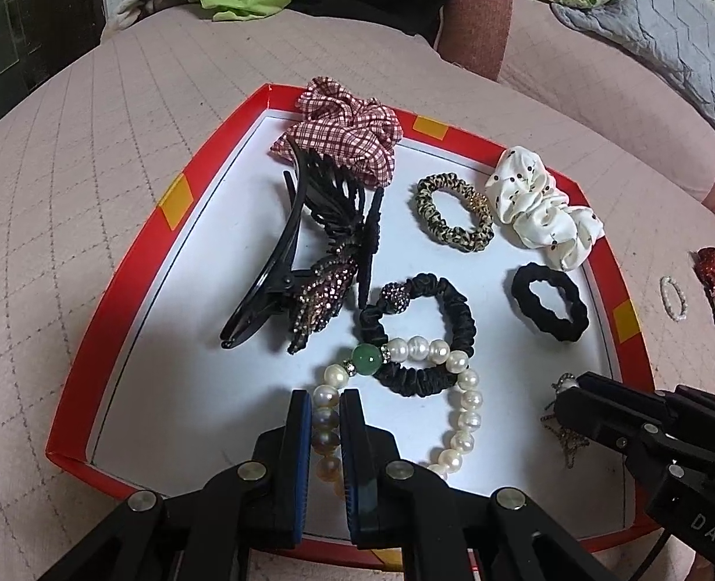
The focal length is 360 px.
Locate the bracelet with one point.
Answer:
(470,399)

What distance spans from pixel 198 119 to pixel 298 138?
116 millimetres

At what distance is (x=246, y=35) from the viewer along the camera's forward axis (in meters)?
0.373

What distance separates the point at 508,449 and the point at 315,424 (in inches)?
3.41

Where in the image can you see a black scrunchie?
[423, 327]

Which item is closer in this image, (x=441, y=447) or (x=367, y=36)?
(x=441, y=447)

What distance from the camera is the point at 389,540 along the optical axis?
0.064m

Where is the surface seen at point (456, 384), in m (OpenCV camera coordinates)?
(0.043, 0.039, 0.145)

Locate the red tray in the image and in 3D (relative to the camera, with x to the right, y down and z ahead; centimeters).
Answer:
(120, 292), at (-9.3, 0.0, 11.9)

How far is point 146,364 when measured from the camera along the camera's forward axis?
0.126 meters

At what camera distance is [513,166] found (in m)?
0.227

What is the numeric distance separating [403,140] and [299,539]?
0.258m

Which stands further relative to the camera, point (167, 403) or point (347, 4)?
point (347, 4)

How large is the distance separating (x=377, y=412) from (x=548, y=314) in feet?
0.356

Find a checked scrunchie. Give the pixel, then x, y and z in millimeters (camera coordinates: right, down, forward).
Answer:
(341,135), at (-7, -86, 185)

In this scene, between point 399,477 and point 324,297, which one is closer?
point 399,477

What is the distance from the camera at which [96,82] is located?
0.275 meters

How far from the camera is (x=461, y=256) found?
0.195m

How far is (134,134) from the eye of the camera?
220 mm

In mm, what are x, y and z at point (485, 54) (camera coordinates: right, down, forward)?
(225, -399, 482)

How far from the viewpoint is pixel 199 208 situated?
0.175m
